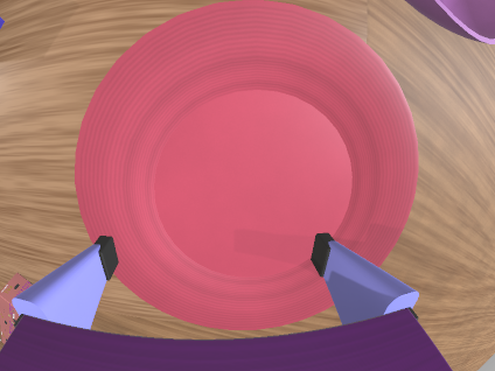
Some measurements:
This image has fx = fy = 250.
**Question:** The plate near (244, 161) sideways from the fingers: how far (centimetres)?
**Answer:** Right 1.6 centimetres.

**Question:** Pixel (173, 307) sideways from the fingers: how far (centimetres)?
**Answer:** Left 2.8 centimetres.

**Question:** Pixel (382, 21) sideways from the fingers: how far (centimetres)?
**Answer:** Right 9.7 centimetres.

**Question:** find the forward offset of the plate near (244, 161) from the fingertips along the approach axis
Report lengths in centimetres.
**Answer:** 3.0 centimetres.

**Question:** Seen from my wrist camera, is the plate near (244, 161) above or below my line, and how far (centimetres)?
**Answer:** Up 3.3 centimetres.

